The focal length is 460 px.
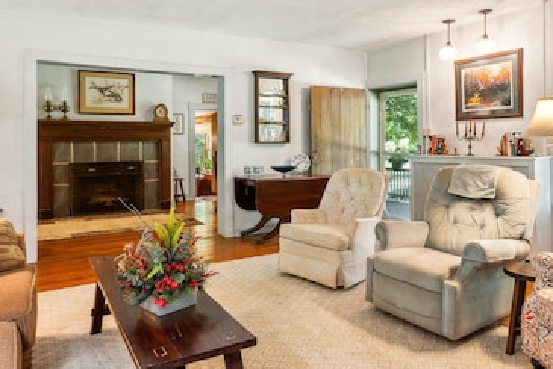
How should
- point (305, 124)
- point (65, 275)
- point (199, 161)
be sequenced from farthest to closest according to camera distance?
1. point (199, 161)
2. point (305, 124)
3. point (65, 275)

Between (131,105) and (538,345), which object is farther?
(131,105)

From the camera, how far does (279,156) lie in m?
5.75

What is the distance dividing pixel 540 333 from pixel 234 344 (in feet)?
4.48

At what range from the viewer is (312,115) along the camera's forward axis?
5.76 meters

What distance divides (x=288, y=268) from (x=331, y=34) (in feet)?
9.29

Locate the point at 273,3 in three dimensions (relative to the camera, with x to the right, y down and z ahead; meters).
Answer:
(-0.02, -1.64, 4.05)

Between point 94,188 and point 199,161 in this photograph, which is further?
point 199,161

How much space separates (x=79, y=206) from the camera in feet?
25.5

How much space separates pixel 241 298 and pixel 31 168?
8.24 ft

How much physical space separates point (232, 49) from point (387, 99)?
7.55 feet

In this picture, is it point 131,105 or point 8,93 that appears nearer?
point 8,93

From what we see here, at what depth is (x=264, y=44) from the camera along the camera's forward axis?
5.50 meters

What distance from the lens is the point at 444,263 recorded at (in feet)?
8.39

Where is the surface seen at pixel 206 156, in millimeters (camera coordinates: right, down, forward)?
(-1593, -693, 11058)

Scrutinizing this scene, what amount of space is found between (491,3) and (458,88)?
110 centimetres

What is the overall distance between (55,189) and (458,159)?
606 cm

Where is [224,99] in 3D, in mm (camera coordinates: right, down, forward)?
(-577, -1002, 5353)

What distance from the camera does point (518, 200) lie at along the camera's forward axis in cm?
268

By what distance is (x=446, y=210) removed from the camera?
9.94 feet

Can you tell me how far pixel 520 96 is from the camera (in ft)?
13.7

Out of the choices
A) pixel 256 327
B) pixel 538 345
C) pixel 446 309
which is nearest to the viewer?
pixel 538 345

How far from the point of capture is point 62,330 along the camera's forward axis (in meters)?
2.94
